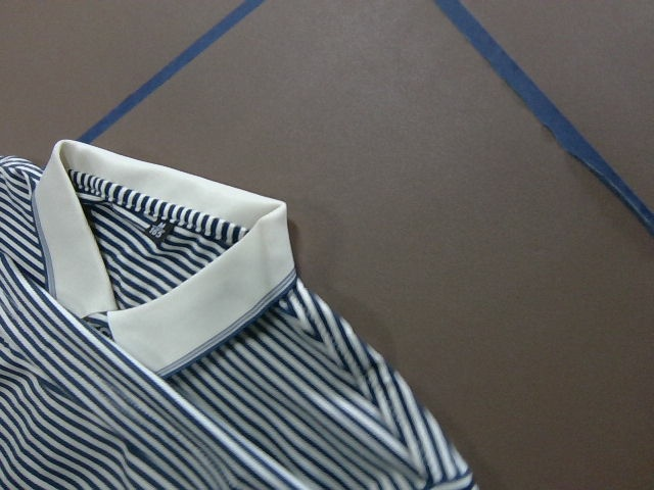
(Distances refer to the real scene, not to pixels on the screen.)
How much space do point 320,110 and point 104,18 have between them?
19.3 cm

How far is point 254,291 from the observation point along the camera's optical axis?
9.72 inches

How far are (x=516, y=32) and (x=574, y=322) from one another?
14.8 cm

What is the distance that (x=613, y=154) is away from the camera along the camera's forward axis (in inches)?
8.54

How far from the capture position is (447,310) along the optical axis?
8.84 inches

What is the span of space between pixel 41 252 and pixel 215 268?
0.421 feet

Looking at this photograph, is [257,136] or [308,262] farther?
[257,136]

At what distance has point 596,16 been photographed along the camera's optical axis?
9.12 inches

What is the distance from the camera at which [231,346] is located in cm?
24.7

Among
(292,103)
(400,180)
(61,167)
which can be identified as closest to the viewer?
(400,180)

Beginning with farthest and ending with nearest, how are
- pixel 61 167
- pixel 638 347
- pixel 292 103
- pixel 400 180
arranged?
pixel 61 167 > pixel 292 103 > pixel 400 180 > pixel 638 347

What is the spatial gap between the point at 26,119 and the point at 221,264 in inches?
8.31

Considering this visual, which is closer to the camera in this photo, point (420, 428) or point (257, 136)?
point (420, 428)

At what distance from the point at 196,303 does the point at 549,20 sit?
0.234 metres

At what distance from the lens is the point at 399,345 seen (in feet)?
0.747

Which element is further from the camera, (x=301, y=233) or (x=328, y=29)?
(x=328, y=29)

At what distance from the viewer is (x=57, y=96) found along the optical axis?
338 millimetres

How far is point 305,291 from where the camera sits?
24.3 cm

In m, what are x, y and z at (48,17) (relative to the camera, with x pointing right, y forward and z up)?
(-0.214, 0.360, 0.173)

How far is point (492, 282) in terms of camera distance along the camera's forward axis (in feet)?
0.725

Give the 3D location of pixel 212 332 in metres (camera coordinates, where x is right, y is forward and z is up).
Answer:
(-0.061, 0.250, -0.047)

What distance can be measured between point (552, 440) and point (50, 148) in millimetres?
349

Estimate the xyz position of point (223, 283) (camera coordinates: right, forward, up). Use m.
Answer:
(-0.056, 0.252, -0.021)
